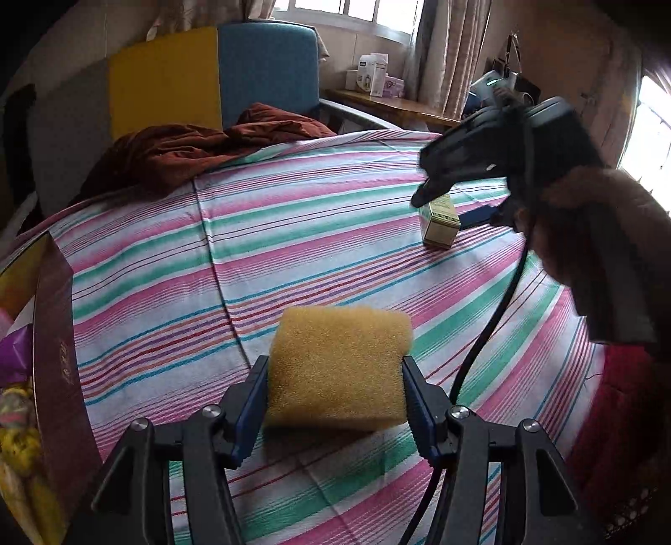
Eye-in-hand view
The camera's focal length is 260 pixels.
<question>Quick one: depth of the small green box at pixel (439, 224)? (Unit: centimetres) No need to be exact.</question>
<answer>About 22cm.</answer>
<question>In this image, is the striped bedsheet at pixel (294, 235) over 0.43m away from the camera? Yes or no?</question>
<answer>No.</answer>
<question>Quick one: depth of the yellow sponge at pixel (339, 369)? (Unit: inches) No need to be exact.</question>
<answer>About 4in.</answer>
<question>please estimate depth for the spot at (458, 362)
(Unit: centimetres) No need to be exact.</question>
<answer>About 15cm.</answer>
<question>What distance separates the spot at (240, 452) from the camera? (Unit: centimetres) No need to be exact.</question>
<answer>About 6cm.</answer>
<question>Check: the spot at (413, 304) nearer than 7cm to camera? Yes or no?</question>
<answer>No.</answer>
